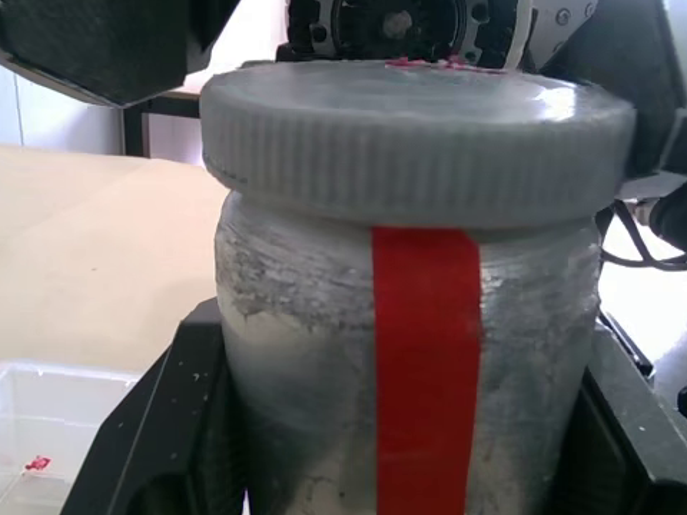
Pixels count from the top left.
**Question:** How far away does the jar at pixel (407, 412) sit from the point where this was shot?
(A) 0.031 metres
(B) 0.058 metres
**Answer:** (B) 0.058 metres

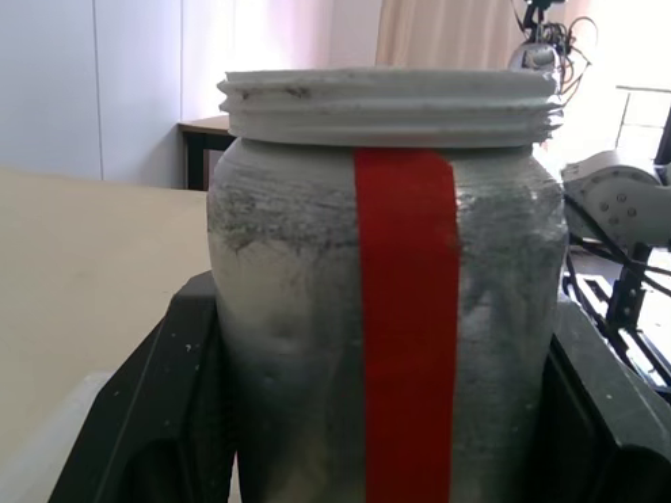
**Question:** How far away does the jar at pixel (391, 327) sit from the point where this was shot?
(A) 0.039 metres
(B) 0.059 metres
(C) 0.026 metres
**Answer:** (B) 0.059 metres

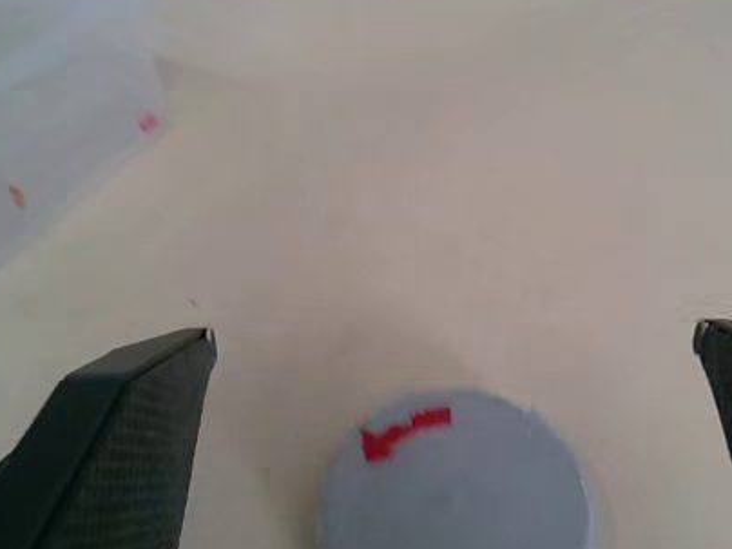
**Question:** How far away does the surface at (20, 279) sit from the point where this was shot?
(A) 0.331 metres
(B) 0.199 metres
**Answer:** (B) 0.199 metres

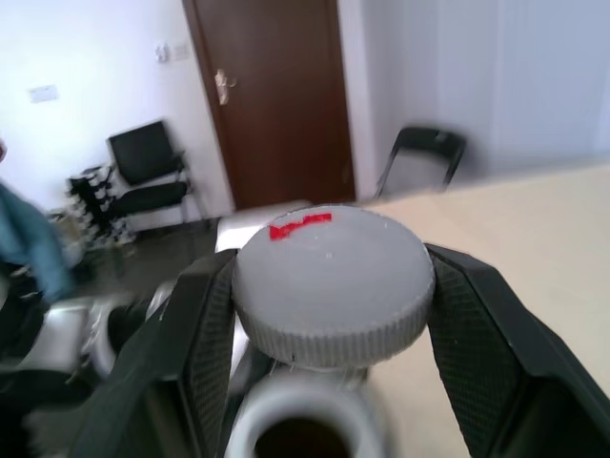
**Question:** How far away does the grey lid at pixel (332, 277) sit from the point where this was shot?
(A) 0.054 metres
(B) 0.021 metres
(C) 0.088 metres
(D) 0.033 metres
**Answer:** (C) 0.088 metres

